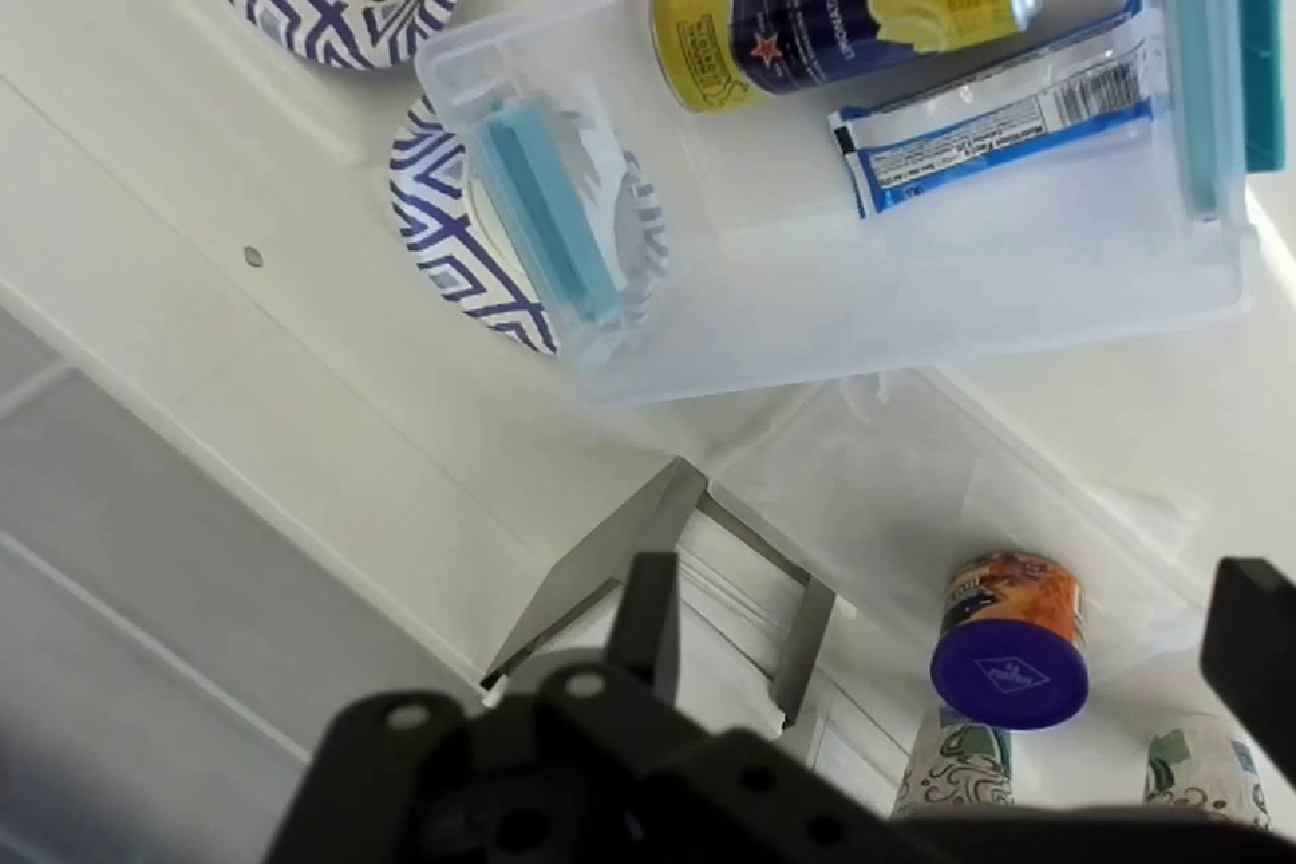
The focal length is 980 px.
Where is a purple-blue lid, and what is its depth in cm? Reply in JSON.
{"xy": [1006, 667], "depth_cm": 54.8}
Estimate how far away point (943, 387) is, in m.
0.53
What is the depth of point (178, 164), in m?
0.57
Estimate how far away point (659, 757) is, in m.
0.10
